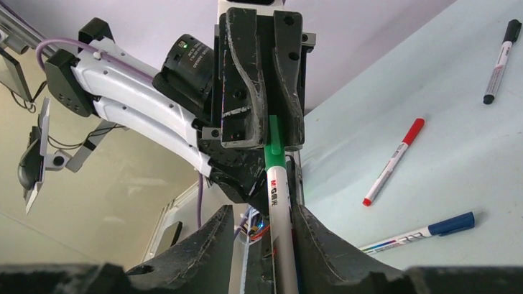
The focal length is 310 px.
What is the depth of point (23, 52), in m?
0.679
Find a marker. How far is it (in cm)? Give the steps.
Position in the image: (415, 129)
Edges: (365, 205), (422, 119)
Apparent size = √((422 − 365)² + (205 − 119)²) = 103 px
Physical size ≈ 14.1 cm
Depth = focal length × physical size ÷ apparent size = 310 × 14.1 ÷ 103 = 42.4 cm
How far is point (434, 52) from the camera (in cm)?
50.0
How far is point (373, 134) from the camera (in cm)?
48.6
